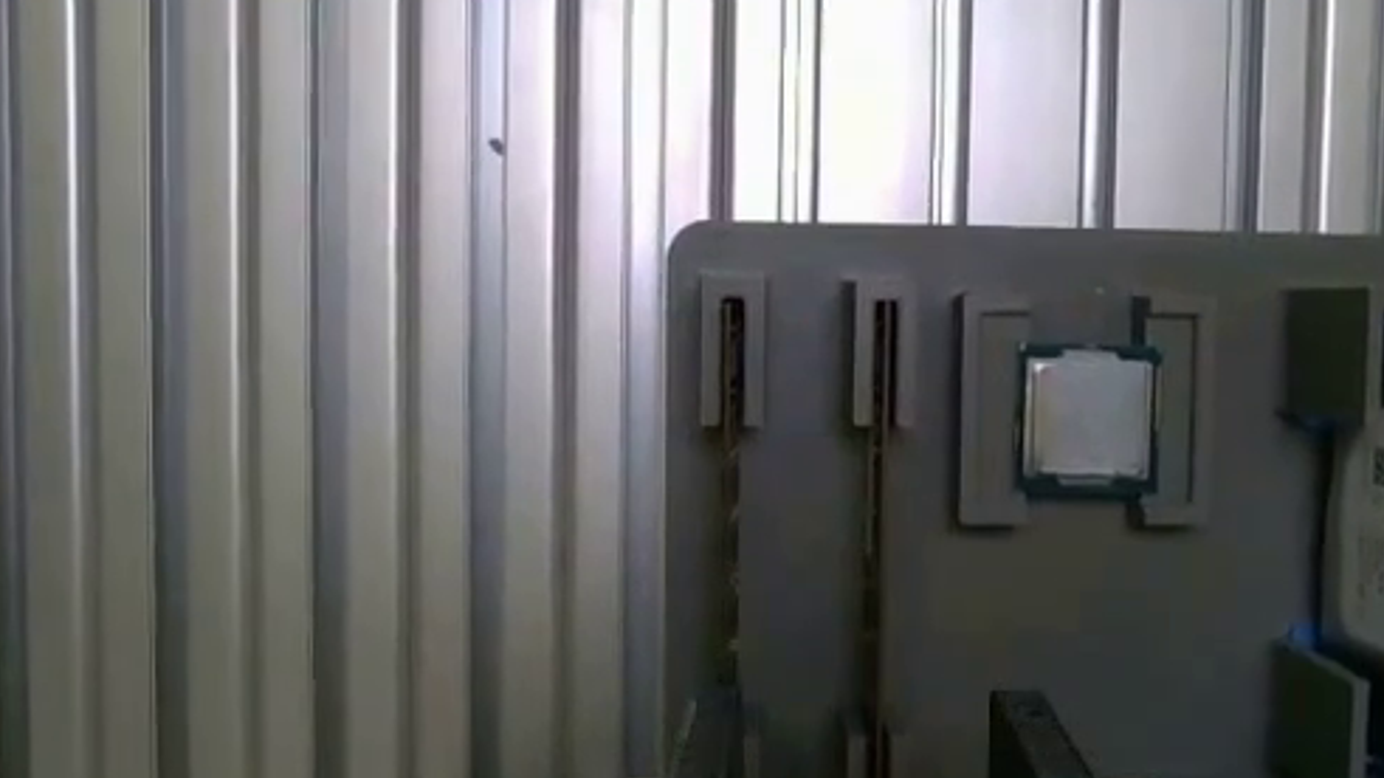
1. Is the square processor @ [1089, 393] more than 8 centimetres in width?
no
